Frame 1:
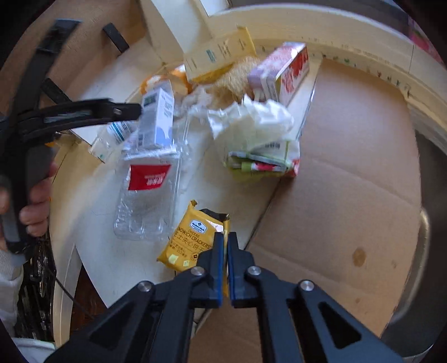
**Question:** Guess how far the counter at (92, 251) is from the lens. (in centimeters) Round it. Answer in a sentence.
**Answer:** The counter at (92, 251) lies at roughly 21 centimetres from the camera.

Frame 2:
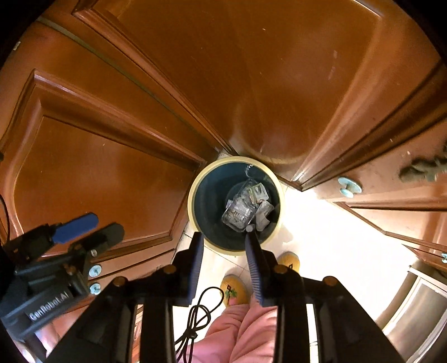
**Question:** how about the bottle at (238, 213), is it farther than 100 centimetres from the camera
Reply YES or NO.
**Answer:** NO.

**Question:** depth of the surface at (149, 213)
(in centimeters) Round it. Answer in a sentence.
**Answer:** From the lens, the surface at (149, 213) is about 41 centimetres away.

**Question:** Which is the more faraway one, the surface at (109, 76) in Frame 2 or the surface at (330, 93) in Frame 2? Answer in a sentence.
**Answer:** Comparing the surface at (109, 76) in Frame 2 with the surface at (330, 93) in Frame 2, the object at greater depth is the surface at (109, 76) in Frame 2.

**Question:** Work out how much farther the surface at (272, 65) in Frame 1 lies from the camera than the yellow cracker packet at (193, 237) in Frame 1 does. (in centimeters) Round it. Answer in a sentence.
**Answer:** Taking the yellow cracker packet at (193, 237) in Frame 1 as the reference, the surface at (272, 65) in Frame 1 is farther away by 3 centimetres.

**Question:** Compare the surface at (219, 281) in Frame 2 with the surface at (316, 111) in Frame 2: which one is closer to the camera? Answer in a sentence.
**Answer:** Looking at the surface at (219, 281) in Frame 2 and the surface at (316, 111) in Frame 2, what sits nearer the lens is the surface at (316, 111) in Frame 2.

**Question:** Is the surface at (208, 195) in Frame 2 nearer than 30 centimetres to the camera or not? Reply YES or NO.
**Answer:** NO.

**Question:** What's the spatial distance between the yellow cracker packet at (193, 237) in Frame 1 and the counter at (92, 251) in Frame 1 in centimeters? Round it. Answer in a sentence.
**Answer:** The real-world distance between the yellow cracker packet at (193, 237) in Frame 1 and the counter at (92, 251) in Frame 1 is approximately 23 centimetres.

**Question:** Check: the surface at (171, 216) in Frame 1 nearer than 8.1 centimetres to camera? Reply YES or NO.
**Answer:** NO.

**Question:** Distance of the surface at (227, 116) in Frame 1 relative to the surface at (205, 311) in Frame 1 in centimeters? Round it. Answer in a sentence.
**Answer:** In the real scene, the surface at (205, 311) in Frame 1 and the surface at (227, 116) in Frame 1 are separated by 19 centimetres, point to point.

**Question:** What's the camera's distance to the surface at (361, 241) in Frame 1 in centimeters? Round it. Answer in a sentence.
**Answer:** Looking through the camera, the surface at (361, 241) in Frame 1 is about 10 centimetres away.

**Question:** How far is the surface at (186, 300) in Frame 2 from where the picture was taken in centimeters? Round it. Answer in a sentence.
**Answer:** The camera sees the surface at (186, 300) in Frame 2 at a depth of 6 centimetres.

